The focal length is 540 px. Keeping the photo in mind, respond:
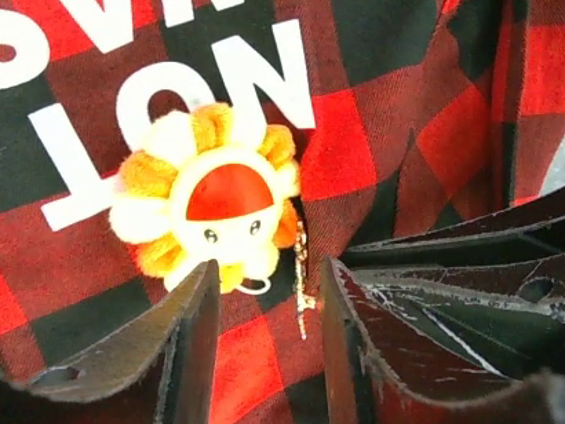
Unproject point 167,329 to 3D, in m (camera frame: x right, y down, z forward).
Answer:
(-0.020, 0.021, 0.095)

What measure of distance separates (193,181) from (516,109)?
14.2 cm

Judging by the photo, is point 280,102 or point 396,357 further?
point 280,102

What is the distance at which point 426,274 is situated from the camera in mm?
178

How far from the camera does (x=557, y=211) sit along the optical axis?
0.164 meters

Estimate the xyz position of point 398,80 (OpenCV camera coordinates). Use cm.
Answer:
(4.5, -5.1, 21.0)

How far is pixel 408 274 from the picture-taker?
183mm

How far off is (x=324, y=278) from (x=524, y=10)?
0.511 ft

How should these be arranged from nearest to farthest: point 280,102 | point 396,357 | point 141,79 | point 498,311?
point 396,357, point 498,311, point 141,79, point 280,102

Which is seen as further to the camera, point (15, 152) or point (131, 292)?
point (131, 292)

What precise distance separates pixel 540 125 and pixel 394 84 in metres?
0.079

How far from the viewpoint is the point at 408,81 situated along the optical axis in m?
0.213

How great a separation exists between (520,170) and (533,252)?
8.4 cm

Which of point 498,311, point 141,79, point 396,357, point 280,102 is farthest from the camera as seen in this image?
point 280,102

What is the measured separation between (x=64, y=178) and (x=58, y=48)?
0.039 m

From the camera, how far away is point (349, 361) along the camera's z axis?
8.8 centimetres

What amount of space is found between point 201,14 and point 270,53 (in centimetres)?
2.8

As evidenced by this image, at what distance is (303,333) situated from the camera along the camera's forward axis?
0.217 meters

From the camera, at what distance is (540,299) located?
0.141 meters

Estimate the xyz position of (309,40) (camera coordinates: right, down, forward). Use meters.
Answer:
(0.010, -0.061, 0.192)

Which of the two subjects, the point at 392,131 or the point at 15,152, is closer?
the point at 15,152

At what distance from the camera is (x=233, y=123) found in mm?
174

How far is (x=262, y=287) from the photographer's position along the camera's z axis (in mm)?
206
